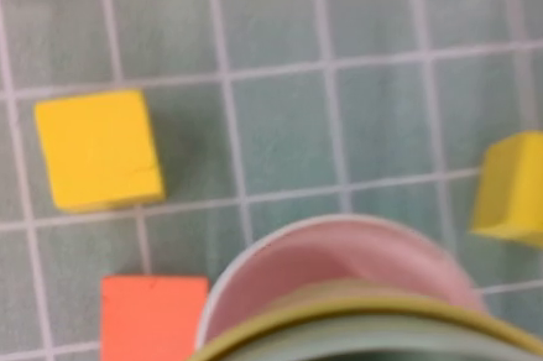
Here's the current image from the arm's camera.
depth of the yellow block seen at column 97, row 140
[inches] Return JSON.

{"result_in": 9.6}

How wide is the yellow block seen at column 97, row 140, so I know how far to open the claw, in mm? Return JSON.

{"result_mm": 35}

